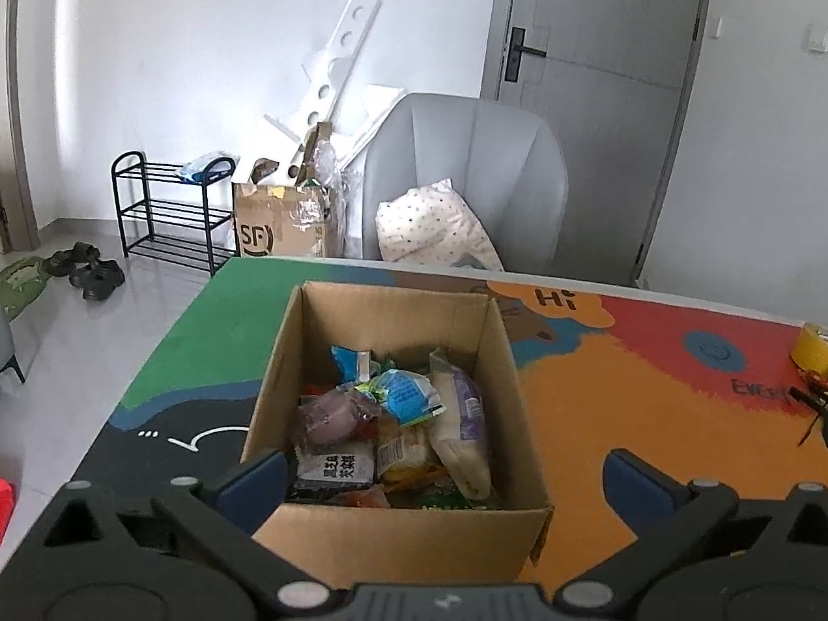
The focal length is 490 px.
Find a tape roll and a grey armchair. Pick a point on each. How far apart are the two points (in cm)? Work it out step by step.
Tape roll: pixel (817, 350), depth ≈ 51.9 cm
Grey armchair: pixel (499, 156), depth ≈ 108.8 cm
Offset across the image ≈ 58.6 cm
Depth offset = 108.8 - 51.9 = 56.9 cm
Straight-line distance = √(offset across the image² + depth offset²) = √(58.6² + 56.9²) = 81.7 cm
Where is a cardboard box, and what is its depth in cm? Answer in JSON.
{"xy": [344, 547], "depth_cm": 22.2}
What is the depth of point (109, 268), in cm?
177.9
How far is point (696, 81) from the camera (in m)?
1.621
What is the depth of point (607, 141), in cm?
185.3
